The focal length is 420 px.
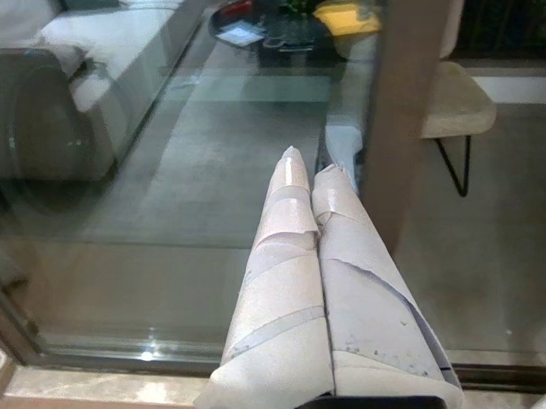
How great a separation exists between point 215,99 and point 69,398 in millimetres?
994

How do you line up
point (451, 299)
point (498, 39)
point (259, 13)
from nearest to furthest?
point (259, 13) → point (451, 299) → point (498, 39)

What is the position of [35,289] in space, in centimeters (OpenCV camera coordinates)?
(-58.4, 21.1, 103.3)

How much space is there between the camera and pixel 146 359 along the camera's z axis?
1184 mm

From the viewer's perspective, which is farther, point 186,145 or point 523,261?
point 523,261

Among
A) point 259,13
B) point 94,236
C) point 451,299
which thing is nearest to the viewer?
point 259,13

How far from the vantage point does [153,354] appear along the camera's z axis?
46.70 inches

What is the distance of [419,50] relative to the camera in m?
0.549

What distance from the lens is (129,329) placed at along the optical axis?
3.684ft

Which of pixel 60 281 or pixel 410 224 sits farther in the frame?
pixel 410 224

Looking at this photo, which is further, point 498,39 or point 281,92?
point 498,39

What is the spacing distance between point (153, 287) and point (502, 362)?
41.16 inches

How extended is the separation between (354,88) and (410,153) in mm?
133

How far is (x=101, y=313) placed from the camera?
108.4cm

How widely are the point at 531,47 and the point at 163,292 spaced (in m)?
2.170

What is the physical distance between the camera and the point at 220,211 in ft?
2.644

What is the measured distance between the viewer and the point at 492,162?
1.925 m

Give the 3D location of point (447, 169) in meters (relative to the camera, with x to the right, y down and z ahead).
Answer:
(0.785, -0.154, 1.907)

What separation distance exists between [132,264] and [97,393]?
49.2cm

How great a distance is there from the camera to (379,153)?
2.156 ft

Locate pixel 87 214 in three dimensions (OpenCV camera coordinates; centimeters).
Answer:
(-36.7, 2.1, 83.8)

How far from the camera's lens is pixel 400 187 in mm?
695

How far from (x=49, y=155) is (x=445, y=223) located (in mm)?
1429
